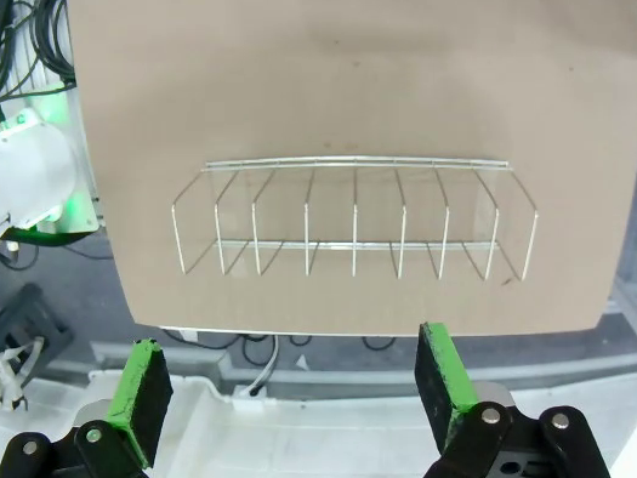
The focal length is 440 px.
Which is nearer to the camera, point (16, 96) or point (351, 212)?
point (351, 212)

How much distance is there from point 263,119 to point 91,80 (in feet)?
0.657

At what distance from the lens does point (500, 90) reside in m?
0.371

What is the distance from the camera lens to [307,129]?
41.0cm

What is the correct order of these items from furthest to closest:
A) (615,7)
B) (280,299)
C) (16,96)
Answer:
1. (16,96)
2. (280,299)
3. (615,7)

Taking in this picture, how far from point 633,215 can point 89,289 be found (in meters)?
2.181

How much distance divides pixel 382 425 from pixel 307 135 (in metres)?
1.425

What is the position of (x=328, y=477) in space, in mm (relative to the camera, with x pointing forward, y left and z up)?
(1393, -38, -836)

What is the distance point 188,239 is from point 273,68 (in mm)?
206

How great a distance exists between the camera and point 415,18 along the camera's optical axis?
359 millimetres

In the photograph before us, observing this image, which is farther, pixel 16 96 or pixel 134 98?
pixel 16 96

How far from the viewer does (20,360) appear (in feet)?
5.169

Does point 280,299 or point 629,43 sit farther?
point 280,299

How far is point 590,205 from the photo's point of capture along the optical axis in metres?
0.398

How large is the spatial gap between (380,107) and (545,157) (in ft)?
0.555

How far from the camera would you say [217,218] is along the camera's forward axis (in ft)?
1.484

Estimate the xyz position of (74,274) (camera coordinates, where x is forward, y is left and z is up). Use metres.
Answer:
(1.761, 1.089, -0.158)

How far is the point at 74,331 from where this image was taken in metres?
1.888

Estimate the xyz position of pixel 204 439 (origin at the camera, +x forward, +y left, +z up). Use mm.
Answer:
(1548, 439, -778)

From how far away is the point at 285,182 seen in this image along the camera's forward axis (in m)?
0.433

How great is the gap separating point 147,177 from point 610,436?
176.8 cm

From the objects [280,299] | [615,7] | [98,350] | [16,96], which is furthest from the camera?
[98,350]

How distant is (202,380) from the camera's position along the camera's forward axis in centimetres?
173.6
